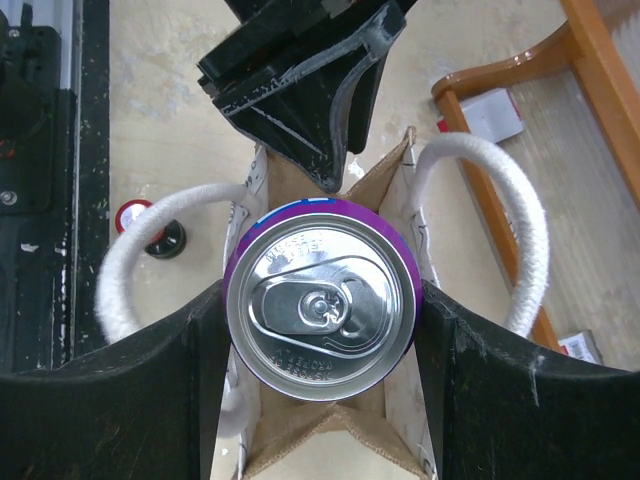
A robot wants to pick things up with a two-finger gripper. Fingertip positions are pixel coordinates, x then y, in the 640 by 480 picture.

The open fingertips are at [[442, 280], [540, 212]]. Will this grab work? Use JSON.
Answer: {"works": true}

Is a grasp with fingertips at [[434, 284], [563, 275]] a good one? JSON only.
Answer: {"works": true}

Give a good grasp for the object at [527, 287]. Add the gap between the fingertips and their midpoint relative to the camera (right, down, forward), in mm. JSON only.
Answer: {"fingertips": [[436, 274], [533, 158]], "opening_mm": 72, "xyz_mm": [69, -14, 169]}

